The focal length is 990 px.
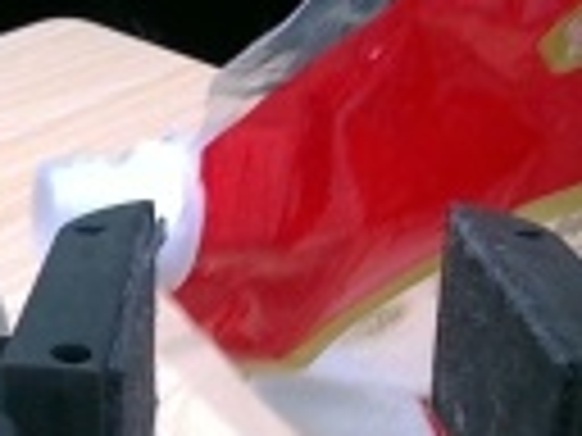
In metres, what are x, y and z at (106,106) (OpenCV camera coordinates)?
(-0.110, -0.065, 0.586)

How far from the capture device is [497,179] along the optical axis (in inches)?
6.37

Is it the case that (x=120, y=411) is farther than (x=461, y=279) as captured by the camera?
No

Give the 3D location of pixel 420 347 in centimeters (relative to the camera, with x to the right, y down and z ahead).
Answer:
(2.2, 2.3, 17.1)

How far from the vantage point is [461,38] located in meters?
0.15

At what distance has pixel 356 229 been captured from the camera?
161mm

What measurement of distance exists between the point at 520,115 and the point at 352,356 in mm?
49

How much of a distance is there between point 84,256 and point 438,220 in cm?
7.9

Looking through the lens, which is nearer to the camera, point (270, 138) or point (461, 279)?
point (461, 279)

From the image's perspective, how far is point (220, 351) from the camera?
0.17 metres

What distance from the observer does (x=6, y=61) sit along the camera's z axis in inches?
24.82

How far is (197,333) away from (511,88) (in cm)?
6.5

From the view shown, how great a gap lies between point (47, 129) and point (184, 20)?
99.1 centimetres

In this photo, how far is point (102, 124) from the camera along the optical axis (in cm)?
56.7

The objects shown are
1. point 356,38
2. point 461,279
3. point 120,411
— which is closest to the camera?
point 120,411

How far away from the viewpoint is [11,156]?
1.718ft

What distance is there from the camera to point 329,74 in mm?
150

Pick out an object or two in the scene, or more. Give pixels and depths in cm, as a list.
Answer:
- bag (543, 129): 16.0 cm
